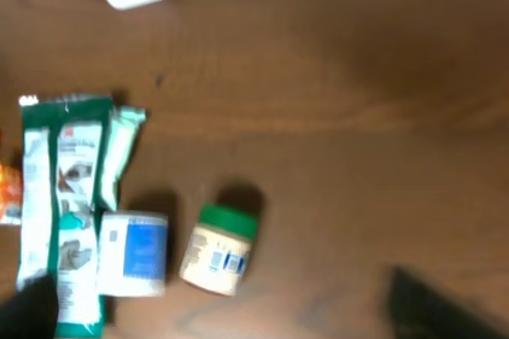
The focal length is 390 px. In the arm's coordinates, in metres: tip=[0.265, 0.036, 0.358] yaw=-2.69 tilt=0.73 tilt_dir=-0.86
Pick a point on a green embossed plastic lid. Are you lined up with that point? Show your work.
Green embossed plastic lid: at (221, 217)
Going straight down, the gripper lands at: (290, 276)
Offset right in the picture ≈ -0.065 m
Offset up in the picture ≈ 0.059 m
Picture right, in the arm's axes = (cos(yaw), sin(yaw)) = (cos(-2.69), sin(-2.69)) = (-0.900, -0.436)
Picture up, in the arm's axes = (-sin(yaw), cos(yaw)) = (0.436, -0.900)
Move = offset right × picture right + offset up × picture up = -0.065 × (-0.900, -0.436) + 0.059 × (0.436, -0.900) = (0.084, -0.025) m
New position = tip + move = (0.265, 0.036) + (0.084, -0.025) = (0.349, 0.011) m
Distance to move = √(0.084² + (-0.025)²) = 0.088 m
Lined up (within 0.02 m)? 0.088 ≥ 0.02, so no
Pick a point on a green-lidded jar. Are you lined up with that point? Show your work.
Green-lidded jar: at (215, 261)
Going straight down, the gripper lands at: (290, 276)
Offset right in the picture ≈ -0.070 m
Offset up in the picture ≈ 0.015 m
Picture right, in the arm's axes = (cos(yaw), sin(yaw)) = (cos(-2.69), sin(-2.69)) = (-0.900, -0.436)
Picture up, in the arm's axes = (-sin(yaw), cos(yaw)) = (0.436, -0.900)
Move = offset right × picture right + offset up × picture up = -0.070 × (-0.900, -0.436) + 0.015 × (0.436, -0.900) = (0.070, 0.017) m
New position = tip + move = (0.265, 0.036) + (0.070, 0.017) = (0.335, 0.053) m
Distance to move = √(0.070² + 0.017²) = 0.072 m
Lined up (within 0.02 m)? 0.072 ≥ 0.02, so no
